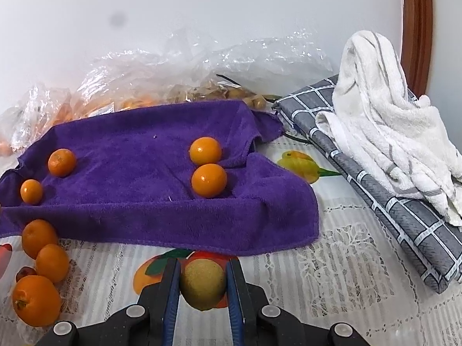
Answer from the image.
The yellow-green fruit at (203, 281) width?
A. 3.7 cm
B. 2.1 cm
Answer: B.
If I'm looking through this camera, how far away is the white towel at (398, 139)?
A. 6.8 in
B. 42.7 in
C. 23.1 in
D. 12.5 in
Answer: A.
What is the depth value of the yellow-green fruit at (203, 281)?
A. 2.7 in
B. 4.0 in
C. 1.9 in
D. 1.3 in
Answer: B.
